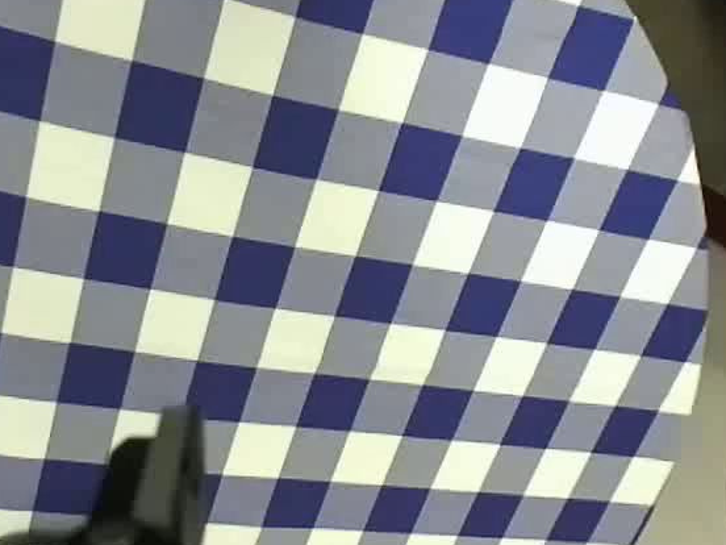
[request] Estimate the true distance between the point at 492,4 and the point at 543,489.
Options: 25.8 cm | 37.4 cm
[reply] 37.4 cm
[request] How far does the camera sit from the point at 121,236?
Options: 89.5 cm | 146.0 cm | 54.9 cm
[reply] 54.9 cm
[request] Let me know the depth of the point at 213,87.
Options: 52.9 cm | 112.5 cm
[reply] 52.9 cm
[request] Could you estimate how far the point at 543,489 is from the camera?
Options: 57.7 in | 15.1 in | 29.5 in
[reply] 29.5 in
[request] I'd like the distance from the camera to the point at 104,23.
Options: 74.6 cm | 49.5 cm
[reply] 49.5 cm
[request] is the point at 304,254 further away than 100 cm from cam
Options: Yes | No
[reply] No
